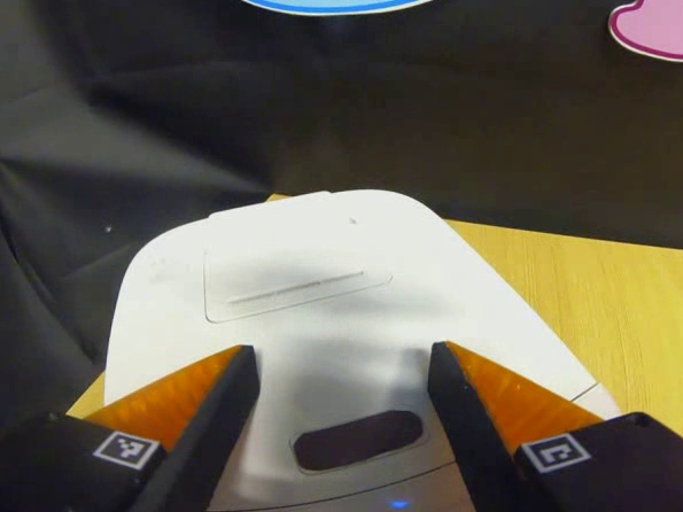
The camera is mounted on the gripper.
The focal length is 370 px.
Q1. In the actual world, the spot at (282, 102) is how far from the spot at (136, 435)? Answer in cm.
A1. 42 centimeters

Q2. I want to know how far the spot at (535, 109) is from the spot at (514, 257). Answer in cm.
A2. 25 centimeters

Q3. Given 20 centimeters, is the spot at (535, 109) nearer the camera than that? Reply YES or NO.
A3. NO

Q4. What's the as-the-crow-flies distance from the spot at (249, 88) to the spot at (238, 10)? Answer in cm.
A4. 12 centimeters

Q5. Is the spot at (514, 257) nearer to the camera than the spot at (249, 88), or the other way round?
A5. The spot at (249, 88)

